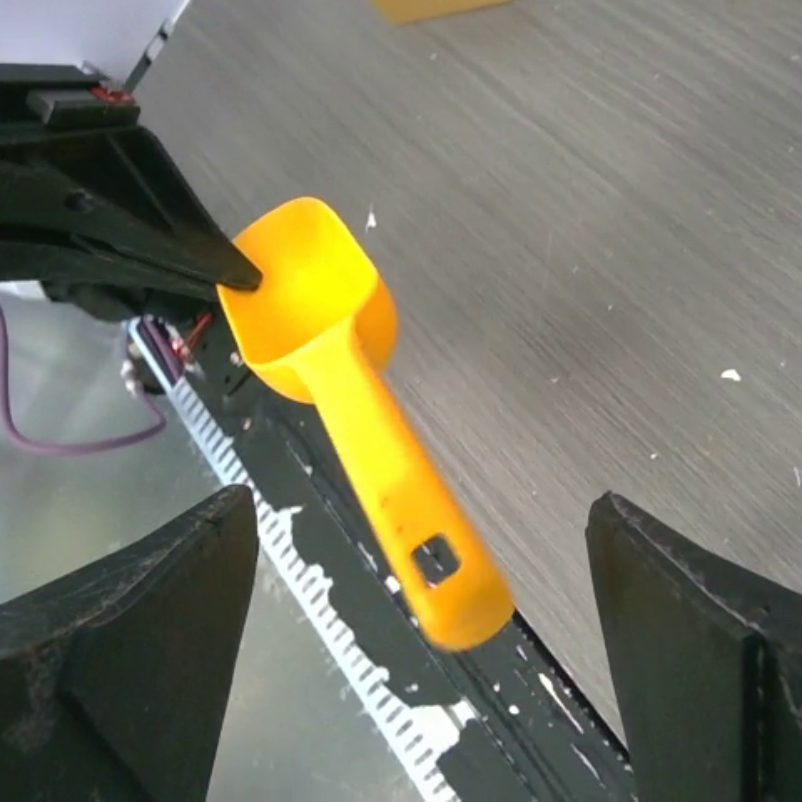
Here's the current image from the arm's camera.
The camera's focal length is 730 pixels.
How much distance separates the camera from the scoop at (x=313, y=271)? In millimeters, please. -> 306 mm.
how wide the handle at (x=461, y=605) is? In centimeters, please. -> 2.2 cm.
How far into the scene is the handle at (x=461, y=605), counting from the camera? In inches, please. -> 6.8 in.
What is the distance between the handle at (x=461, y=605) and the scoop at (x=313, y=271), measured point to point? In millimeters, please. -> 179 mm.
